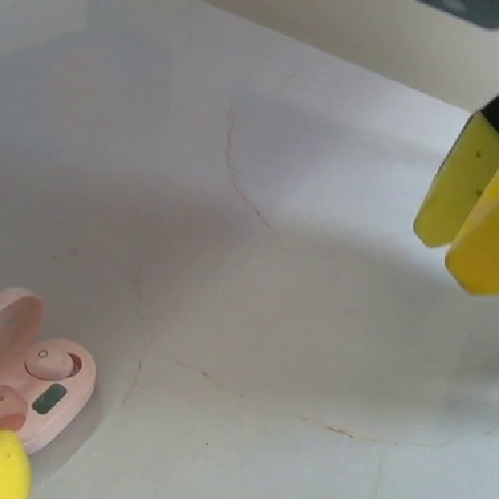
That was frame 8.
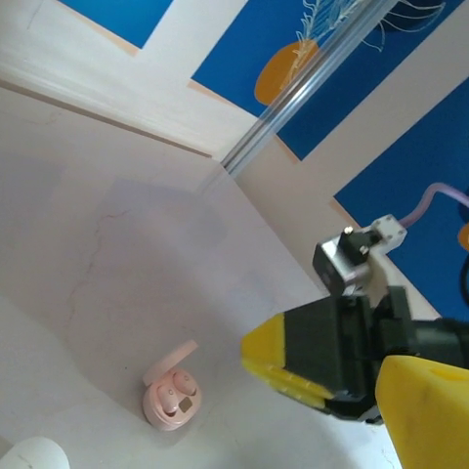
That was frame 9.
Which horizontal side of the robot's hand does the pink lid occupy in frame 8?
Left

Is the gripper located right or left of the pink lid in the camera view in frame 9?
Right

